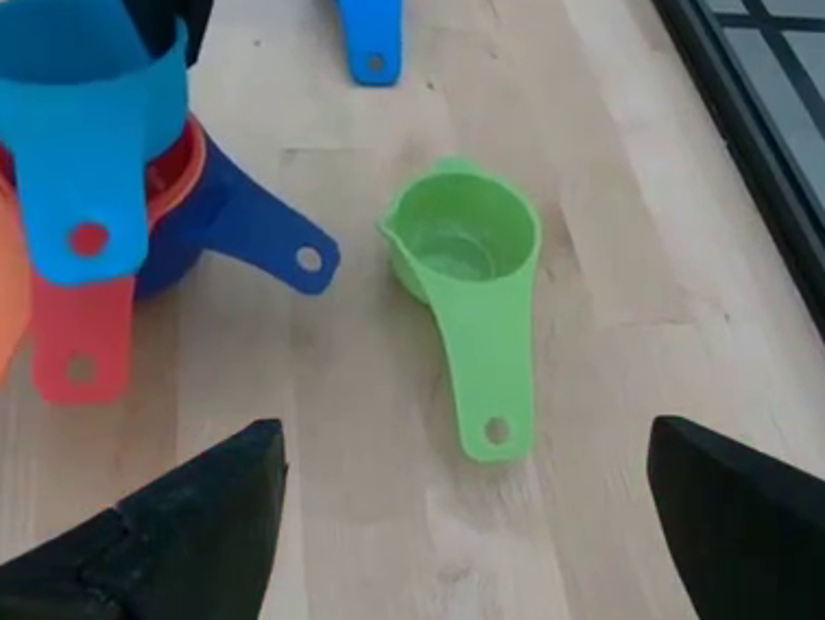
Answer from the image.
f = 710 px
<question>Work out how far the navy plastic measuring cup at pixel (234, 221) is from the camera's viewpoint.</question>
<answer>10.6 in</answer>
<question>Relative to the TCP, is the navy plastic measuring cup at pixel (234, 221) off to the right? Reply YES or NO.</question>
<answer>NO</answer>
